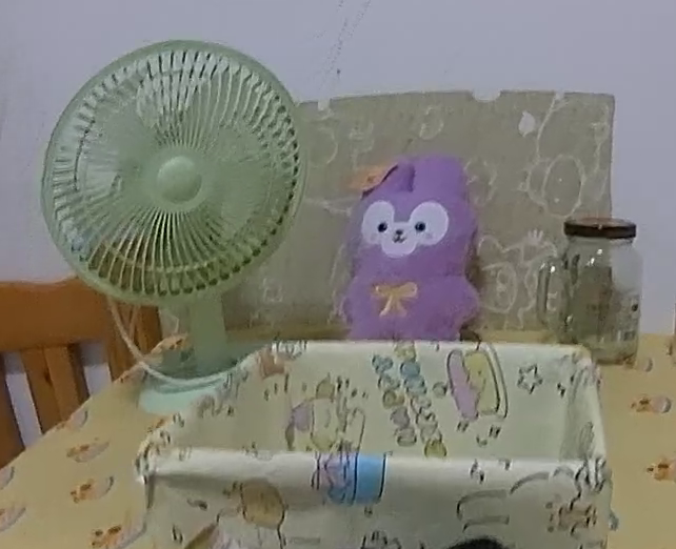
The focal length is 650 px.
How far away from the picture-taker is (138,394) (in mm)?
637

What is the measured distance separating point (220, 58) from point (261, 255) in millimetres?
172

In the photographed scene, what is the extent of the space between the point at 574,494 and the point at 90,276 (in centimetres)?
42.3

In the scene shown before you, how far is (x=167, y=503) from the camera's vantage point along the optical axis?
25.5 centimetres

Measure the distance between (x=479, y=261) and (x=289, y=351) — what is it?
386mm

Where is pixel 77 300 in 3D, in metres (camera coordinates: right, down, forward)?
(-0.347, 0.015, 0.821)

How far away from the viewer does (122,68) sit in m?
0.475

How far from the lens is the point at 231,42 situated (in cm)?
74.8

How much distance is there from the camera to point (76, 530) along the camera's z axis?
15.24 inches

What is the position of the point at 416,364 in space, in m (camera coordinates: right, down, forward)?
(0.045, 0.052, 0.369)

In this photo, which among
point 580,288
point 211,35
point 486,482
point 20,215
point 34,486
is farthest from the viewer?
point 20,215

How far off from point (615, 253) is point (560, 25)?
10.83 inches

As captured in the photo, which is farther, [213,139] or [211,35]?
[211,35]

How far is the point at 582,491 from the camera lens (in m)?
0.204

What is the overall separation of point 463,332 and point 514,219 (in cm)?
14.1

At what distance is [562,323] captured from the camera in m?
0.611

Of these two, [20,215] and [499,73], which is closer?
[499,73]

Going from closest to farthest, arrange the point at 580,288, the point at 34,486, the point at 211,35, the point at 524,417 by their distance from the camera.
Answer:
the point at 524,417
the point at 34,486
the point at 580,288
the point at 211,35

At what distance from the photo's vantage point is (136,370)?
717 mm

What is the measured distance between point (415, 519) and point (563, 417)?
0.154 metres

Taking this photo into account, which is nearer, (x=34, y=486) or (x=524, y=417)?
(x=524, y=417)

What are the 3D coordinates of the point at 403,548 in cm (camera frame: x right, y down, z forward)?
(2.4, 10.4, 23.1)

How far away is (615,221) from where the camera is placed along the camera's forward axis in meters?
0.598
